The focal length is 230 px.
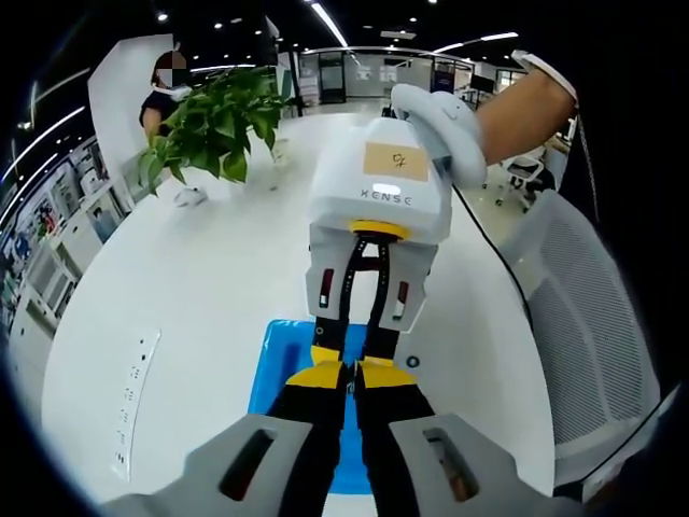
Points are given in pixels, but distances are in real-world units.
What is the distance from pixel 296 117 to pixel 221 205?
4.113 ft

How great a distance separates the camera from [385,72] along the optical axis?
4.07 meters

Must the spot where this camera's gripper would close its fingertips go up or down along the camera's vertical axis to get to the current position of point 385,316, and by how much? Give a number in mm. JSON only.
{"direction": "up", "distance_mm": 21}

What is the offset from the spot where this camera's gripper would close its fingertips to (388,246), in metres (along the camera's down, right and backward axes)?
(-0.068, 0.021, -0.027)

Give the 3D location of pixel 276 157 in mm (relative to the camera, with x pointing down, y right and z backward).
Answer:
(-317, -226, -630)

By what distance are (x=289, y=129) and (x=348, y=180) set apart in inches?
49.90

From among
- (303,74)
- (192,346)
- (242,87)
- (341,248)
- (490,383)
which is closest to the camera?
(341,248)

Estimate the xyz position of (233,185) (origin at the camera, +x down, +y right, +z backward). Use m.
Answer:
(-0.216, -0.336, -0.575)

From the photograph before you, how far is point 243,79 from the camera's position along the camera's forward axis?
36.9 cm

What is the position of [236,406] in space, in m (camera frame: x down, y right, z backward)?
(0.170, -0.131, -0.200)

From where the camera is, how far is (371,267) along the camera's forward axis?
0.17 meters

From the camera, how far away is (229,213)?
0.48m

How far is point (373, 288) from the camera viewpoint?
32.1 centimetres

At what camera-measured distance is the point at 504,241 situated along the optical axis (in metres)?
0.35

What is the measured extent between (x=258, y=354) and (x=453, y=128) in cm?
29.2

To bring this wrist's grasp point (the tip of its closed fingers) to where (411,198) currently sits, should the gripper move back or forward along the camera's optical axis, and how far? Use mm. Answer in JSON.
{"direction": "back", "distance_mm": 35}

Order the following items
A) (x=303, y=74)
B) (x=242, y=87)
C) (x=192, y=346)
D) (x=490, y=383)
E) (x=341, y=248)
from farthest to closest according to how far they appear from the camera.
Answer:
(x=303, y=74) > (x=242, y=87) > (x=192, y=346) > (x=490, y=383) > (x=341, y=248)

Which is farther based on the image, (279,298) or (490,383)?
(279,298)

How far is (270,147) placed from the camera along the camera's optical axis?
1.693ft

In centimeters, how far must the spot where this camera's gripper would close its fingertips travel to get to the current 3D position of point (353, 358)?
13.7

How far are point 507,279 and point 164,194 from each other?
109.4cm

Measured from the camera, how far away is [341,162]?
0.09m

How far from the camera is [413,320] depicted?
0.491 ft

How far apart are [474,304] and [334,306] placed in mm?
235

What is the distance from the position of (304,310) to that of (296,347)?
0.06m

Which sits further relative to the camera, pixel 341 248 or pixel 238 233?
pixel 238 233

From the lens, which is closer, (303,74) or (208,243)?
(208,243)
